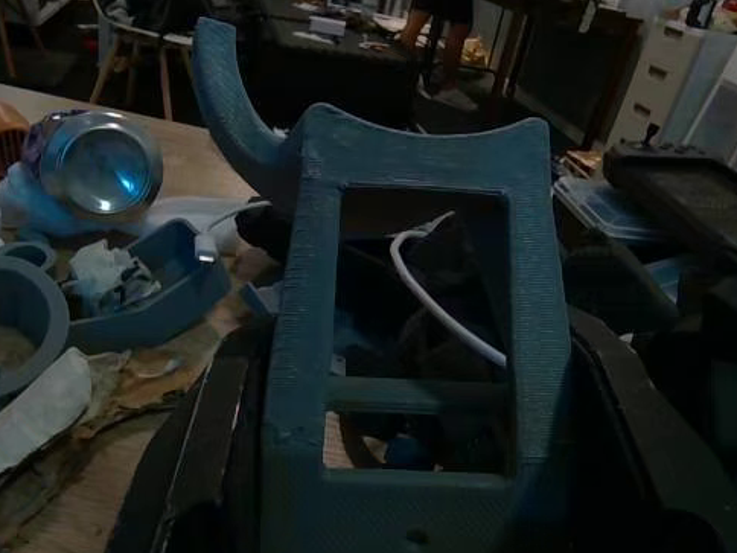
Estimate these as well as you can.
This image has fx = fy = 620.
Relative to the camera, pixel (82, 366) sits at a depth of 23.0 cm.
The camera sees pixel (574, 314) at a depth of 9.5 cm.
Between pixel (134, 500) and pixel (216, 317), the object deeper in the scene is pixel (216, 317).
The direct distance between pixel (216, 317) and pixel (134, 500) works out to 28.0 cm.
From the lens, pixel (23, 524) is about 22.9 cm away.
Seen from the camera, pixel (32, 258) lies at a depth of 33.7 cm.
